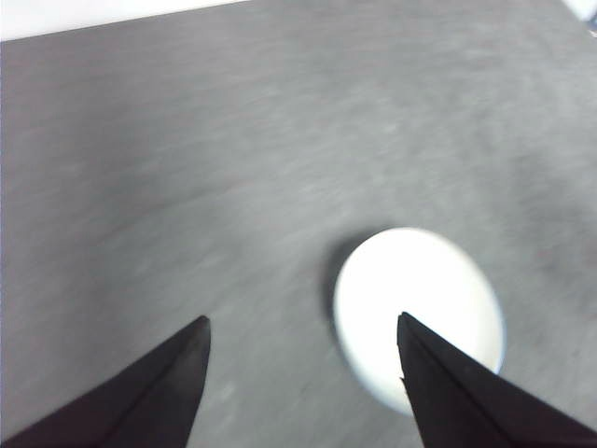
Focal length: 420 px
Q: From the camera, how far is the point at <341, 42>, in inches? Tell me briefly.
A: The point at <341, 42> has a depth from the camera of 25.9 inches.
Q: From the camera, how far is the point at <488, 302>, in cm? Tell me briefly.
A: The point at <488, 302> appears at a camera distance of 50.4 centimeters.
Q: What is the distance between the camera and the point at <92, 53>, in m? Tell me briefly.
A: The depth of the point at <92, 53> is 0.543 meters.
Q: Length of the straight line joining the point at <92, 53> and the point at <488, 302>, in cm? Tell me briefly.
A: The straight-line distance between the point at <92, 53> and the point at <488, 302> is 58.0 centimeters.
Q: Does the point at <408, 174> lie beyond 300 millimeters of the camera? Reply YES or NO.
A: YES
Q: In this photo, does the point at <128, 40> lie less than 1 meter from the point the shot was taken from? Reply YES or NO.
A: YES
